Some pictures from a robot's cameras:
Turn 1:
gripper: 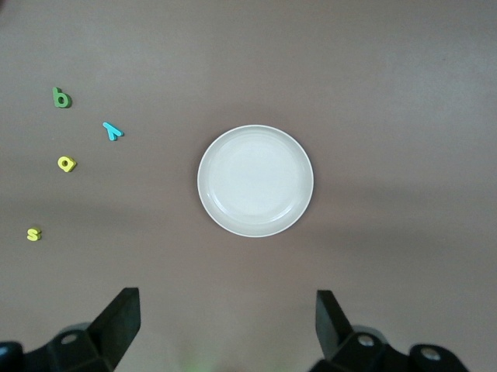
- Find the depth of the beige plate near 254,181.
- approx. 53.4 cm
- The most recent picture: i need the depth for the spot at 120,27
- approx. 48.2 cm
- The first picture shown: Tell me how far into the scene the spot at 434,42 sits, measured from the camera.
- approx. 47.3 cm
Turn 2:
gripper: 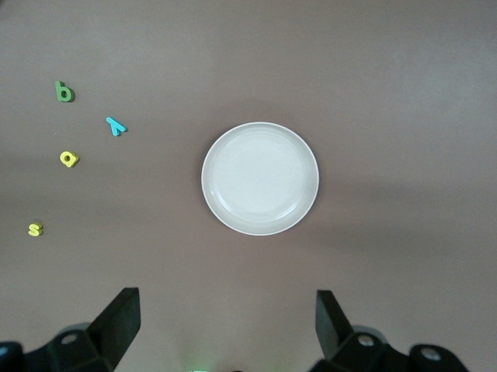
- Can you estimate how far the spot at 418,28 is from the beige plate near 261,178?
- approx. 34.2 cm
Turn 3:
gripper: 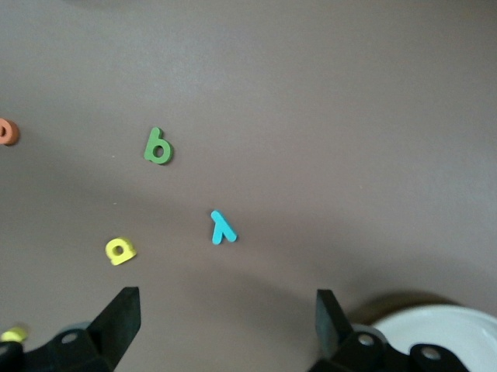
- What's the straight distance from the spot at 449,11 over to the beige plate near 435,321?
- approx. 29.0 cm
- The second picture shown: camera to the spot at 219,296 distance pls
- approx. 59.6 cm
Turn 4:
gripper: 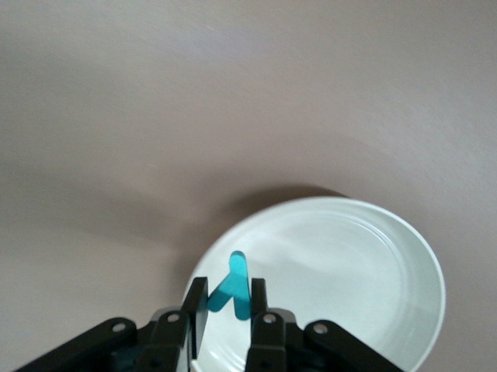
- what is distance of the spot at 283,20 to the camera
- approx. 18.9 cm
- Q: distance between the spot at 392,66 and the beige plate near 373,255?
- approx. 13.8 cm
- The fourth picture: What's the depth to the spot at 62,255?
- approx. 22.3 cm
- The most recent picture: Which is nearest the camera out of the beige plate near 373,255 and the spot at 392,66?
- the spot at 392,66
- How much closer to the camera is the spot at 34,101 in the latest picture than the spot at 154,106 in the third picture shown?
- 9.8 cm
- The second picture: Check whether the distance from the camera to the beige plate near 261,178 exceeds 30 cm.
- yep
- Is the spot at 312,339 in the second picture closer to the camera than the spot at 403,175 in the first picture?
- nope
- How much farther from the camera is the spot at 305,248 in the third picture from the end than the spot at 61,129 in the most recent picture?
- 36.3 cm
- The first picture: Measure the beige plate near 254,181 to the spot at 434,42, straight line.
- approx. 36.4 cm
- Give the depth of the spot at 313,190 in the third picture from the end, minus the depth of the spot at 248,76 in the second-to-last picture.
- 23.0 cm
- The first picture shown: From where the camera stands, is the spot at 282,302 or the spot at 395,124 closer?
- the spot at 395,124
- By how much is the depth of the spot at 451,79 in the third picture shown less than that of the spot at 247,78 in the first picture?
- 22.2 cm
